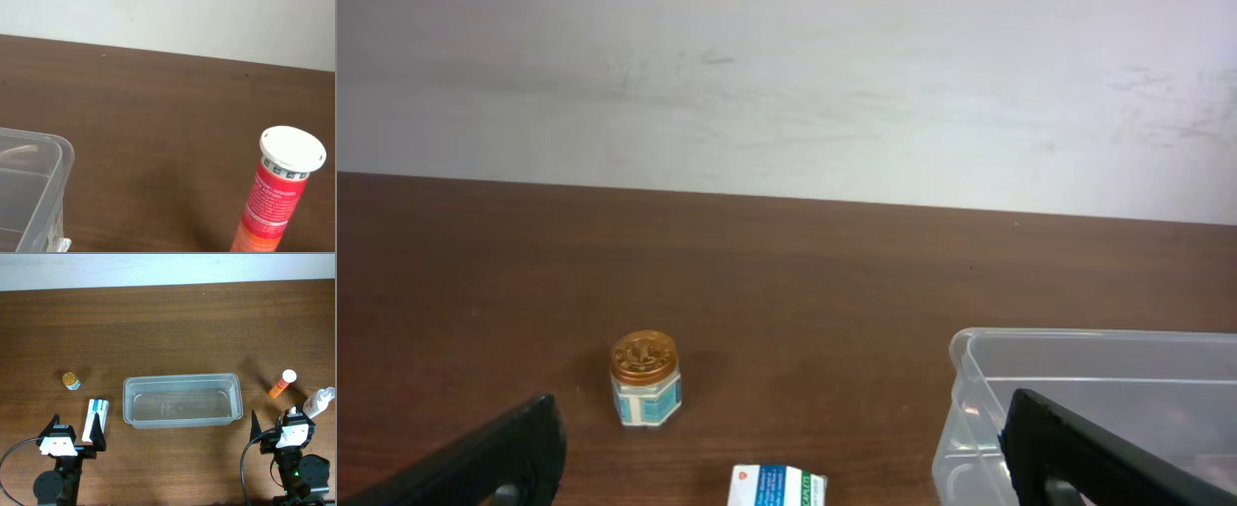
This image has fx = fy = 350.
Which is the more distant of the white cap near (293, 148) and the spot at (289, 115)? the spot at (289, 115)
Estimate how far from the lens the spot at (187, 194) is. 34.5 centimetres
Is the spot at (1, 245) more remote from the camera than the spot at (326, 90)? no
which of the spot at (145, 236) and the spot at (282, 59) does the camera see from farther away the spot at (282, 59)
